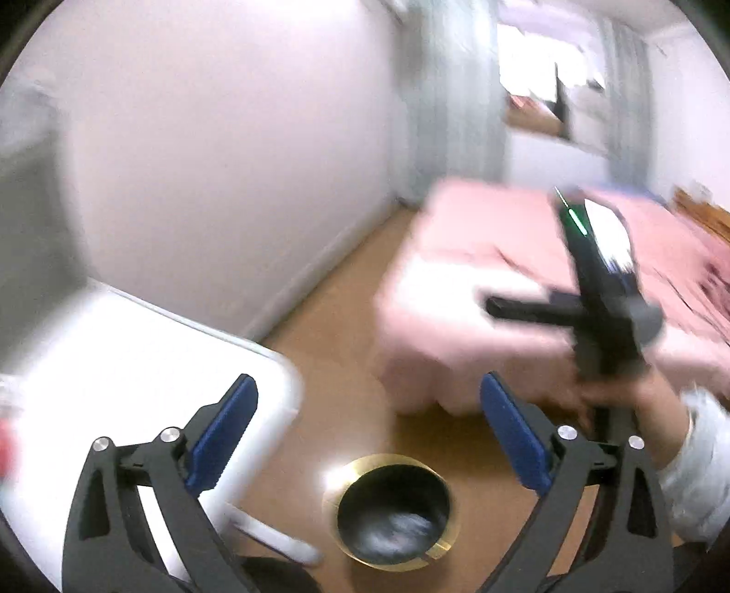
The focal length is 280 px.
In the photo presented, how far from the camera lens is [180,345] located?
0.669 feet

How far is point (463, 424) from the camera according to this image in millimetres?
783

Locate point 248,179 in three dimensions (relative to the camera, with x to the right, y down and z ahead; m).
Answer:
(-0.366, -0.371, 0.778)

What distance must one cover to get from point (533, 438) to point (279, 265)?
41.34 inches

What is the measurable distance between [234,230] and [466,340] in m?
0.717

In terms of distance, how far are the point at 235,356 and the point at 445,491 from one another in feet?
1.766

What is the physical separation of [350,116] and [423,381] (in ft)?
4.165

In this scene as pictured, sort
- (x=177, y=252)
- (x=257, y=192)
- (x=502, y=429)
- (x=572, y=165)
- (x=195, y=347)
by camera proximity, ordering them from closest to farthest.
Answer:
1. (x=502, y=429)
2. (x=195, y=347)
3. (x=177, y=252)
4. (x=257, y=192)
5. (x=572, y=165)

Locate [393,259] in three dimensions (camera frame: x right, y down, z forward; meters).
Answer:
(0.173, -0.229, 1.723)

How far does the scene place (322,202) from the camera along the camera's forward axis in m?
1.191

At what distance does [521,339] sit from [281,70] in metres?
1.102

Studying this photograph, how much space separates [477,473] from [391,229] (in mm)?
1800

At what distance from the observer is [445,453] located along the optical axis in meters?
0.705

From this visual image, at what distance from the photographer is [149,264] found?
0.521m

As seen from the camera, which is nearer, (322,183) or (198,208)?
(198,208)

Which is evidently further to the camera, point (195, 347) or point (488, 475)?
point (488, 475)

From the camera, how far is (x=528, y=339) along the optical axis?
0.518m

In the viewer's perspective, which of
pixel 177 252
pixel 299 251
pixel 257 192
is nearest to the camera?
pixel 177 252

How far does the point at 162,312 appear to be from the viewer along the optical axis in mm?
239

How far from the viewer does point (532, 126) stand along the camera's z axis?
5.850 feet

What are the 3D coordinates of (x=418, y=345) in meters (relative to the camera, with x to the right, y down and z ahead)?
(0.115, 0.106, 0.591)

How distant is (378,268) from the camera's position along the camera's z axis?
1629 millimetres

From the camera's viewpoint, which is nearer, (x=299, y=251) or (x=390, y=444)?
(x=390, y=444)
